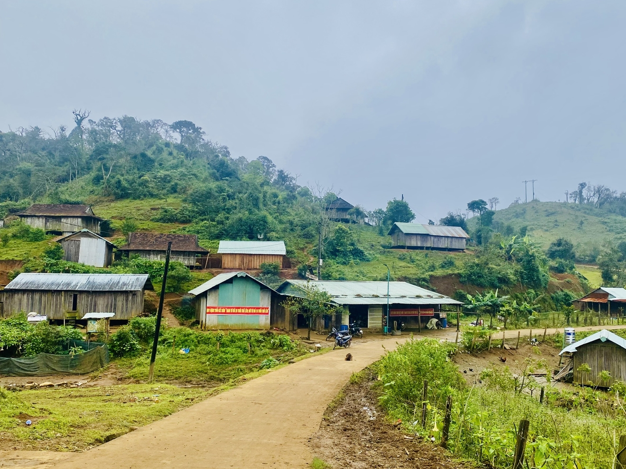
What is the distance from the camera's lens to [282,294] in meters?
32.9

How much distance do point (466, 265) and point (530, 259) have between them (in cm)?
750

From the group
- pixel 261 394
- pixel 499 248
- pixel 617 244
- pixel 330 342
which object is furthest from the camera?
pixel 617 244

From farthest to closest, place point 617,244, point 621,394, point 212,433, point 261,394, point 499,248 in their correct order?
point 617,244 → point 499,248 → point 621,394 → point 261,394 → point 212,433

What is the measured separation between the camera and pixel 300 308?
3068 centimetres

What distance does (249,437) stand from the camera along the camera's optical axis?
10.4 metres

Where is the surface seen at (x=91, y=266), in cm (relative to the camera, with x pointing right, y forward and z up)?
(-2122, 4187, -305)

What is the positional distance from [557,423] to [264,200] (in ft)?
202

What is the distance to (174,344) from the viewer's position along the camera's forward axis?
81.0ft

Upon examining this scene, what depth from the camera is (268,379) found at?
17518mm

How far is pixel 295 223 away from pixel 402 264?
1700cm

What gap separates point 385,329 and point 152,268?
22321 millimetres

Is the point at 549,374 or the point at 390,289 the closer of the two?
the point at 549,374

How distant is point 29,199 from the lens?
216ft

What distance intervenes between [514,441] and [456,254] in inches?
2344

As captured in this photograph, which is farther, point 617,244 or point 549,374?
point 617,244

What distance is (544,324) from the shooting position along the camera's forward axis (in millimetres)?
37657

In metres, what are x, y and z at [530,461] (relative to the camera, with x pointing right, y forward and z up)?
(3.83, 7.69, -4.00)

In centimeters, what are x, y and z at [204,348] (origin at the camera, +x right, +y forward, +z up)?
(-603, 2440, -635)

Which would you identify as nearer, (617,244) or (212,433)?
(212,433)

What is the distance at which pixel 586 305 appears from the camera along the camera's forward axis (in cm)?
4677

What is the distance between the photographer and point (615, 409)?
1418 cm

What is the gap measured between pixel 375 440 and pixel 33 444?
7317 millimetres
